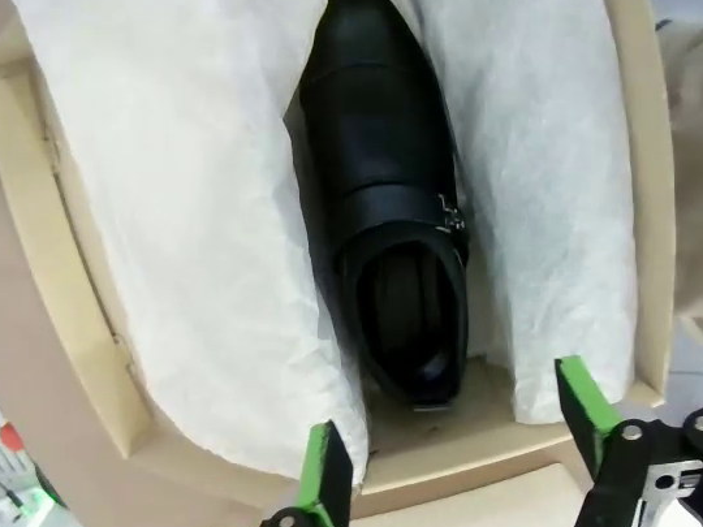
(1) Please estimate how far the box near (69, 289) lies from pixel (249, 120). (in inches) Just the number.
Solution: 8.9
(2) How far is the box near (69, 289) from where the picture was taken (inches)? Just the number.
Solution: 12.5
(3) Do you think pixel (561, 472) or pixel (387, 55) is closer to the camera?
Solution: pixel (387, 55)
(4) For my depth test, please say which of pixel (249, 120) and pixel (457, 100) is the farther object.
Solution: pixel (457, 100)
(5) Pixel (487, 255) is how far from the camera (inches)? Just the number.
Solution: 10.7
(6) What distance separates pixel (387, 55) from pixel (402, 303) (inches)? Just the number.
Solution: 5.3
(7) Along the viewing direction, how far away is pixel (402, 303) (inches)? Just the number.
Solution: 10.2
